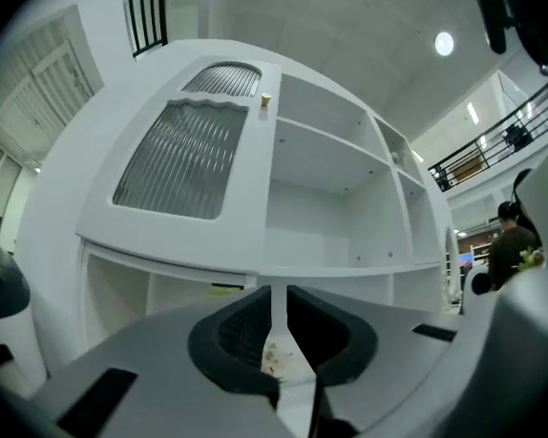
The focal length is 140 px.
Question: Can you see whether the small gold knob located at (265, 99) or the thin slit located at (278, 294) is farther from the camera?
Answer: the thin slit

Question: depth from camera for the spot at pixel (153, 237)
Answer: 157 mm

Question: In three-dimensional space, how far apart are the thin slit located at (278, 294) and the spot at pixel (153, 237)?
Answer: 380 mm

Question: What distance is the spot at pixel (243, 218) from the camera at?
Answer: 194 mm

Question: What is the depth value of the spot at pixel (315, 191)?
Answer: 566 mm

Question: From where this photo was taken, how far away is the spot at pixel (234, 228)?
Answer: 187 mm

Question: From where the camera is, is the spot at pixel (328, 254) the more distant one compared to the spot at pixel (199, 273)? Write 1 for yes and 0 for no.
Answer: 1

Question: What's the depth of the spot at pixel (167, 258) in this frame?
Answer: 157 mm

